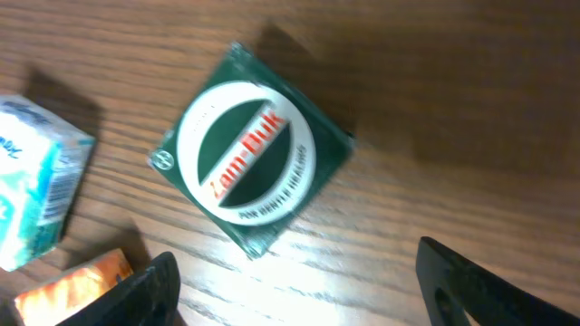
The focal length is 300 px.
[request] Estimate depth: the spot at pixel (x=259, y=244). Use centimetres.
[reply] 11.6 centimetres.
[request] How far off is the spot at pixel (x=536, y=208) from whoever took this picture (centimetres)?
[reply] 11.9 centimetres.
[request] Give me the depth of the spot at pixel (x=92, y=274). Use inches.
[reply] 5.4 inches.
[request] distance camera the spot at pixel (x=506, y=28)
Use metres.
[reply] 0.112 metres.
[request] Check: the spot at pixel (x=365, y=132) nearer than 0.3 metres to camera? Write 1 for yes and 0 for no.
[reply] 1
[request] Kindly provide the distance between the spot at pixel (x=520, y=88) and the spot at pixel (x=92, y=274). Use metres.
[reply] 0.202 metres.
